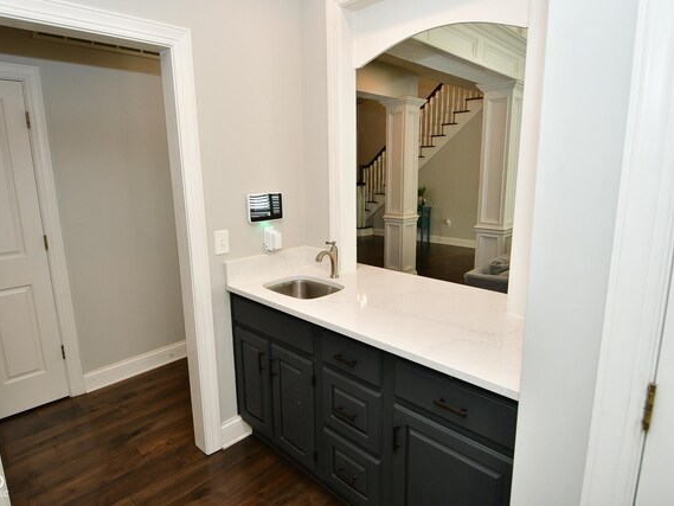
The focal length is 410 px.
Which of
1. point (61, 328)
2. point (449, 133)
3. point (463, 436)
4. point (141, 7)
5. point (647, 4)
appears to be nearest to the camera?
point (647, 4)

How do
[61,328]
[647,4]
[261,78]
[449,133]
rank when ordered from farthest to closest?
[449,133]
[61,328]
[261,78]
[647,4]

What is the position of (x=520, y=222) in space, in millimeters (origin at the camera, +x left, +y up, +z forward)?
(-764, 128, 1710)

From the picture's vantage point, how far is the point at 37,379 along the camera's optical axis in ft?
9.03

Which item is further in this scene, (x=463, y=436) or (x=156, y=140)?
(x=156, y=140)

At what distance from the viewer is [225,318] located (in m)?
2.34

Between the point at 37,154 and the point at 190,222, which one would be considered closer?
the point at 190,222

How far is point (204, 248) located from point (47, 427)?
5.32ft

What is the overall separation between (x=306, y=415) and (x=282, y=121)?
1636 millimetres

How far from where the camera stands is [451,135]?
7.89 meters

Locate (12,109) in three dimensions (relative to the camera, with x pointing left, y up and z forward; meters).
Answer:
(1.95, 0.86, 2.47)

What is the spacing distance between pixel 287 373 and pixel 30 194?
2015 millimetres

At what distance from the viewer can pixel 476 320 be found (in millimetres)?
1760

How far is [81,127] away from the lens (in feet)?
9.07

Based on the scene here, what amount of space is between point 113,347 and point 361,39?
2.73 metres

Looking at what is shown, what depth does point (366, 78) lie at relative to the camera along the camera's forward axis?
15.2ft

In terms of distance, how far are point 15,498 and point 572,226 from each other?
269cm

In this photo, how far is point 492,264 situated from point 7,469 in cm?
355

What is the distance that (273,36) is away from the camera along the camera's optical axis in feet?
7.60

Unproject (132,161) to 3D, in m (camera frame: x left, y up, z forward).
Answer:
(1.51, 0.67, 3.03)

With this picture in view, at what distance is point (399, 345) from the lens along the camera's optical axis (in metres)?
1.50

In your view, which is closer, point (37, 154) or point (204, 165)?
point (204, 165)

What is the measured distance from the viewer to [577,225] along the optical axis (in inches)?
37.2
